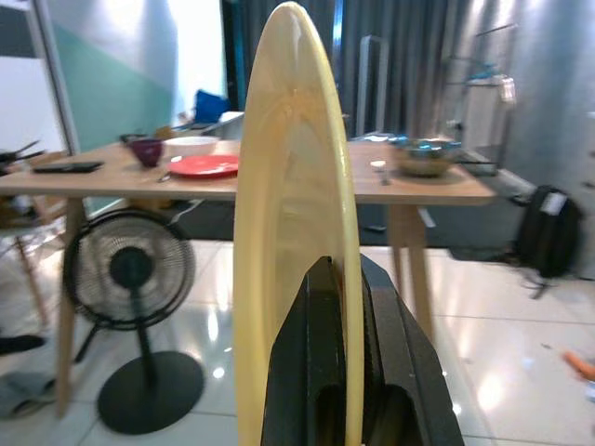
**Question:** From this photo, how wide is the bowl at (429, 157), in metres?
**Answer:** The estimated width of the bowl at (429, 157) is 0.134 m.

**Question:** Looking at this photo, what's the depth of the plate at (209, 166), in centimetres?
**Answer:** In this image, the depth of the plate at (209, 166) is roughly 93.1 cm.

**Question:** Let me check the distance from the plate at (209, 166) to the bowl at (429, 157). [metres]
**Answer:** Between the plate at (209, 166) and the bowl at (429, 157), the distance is 0.529 m.

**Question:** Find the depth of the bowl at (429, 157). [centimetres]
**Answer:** The estimated depth of the bowl at (429, 157) from the camera is 87.9 cm.

